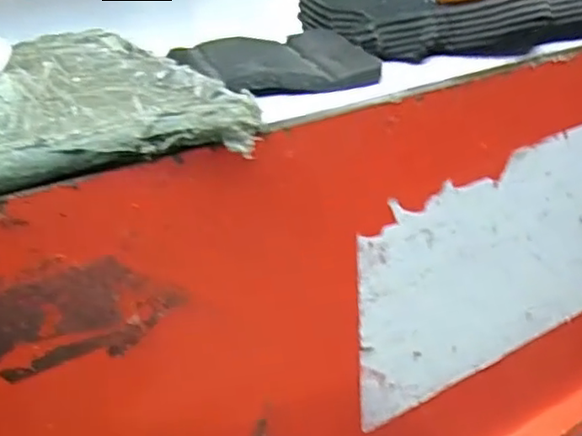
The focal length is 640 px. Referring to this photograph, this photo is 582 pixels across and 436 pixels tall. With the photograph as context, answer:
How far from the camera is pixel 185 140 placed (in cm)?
27.0

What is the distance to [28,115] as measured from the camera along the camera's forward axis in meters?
0.286

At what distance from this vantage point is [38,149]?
0.808 ft

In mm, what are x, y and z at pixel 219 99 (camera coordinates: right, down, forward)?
(-31, -51, 281)

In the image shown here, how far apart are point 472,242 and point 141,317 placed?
0.215 metres

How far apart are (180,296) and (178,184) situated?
0.185 ft

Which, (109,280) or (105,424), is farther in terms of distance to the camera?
(105,424)

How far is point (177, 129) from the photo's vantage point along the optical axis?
26.7 centimetres

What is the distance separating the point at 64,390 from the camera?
0.294 metres

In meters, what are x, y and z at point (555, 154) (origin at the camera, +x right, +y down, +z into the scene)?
(0.174, -0.042, 0.414)

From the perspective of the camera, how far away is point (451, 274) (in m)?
0.407

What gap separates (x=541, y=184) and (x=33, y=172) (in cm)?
31.5

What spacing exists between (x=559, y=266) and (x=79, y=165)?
36.2 centimetres

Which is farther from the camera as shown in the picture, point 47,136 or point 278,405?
point 278,405

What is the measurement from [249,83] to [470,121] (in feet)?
0.411

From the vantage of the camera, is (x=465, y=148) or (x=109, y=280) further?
(x=465, y=148)

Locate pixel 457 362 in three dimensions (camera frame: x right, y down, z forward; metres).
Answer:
(0.119, 0.103, 0.451)

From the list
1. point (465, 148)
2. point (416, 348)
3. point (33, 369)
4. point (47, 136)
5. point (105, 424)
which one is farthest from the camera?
point (416, 348)

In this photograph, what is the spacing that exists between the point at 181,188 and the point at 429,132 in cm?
14.2

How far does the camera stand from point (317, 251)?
33.3 cm

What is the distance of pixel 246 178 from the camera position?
295 millimetres

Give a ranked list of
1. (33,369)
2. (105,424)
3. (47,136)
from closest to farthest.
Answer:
1. (47,136)
2. (33,369)
3. (105,424)

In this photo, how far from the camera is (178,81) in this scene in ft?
1.036
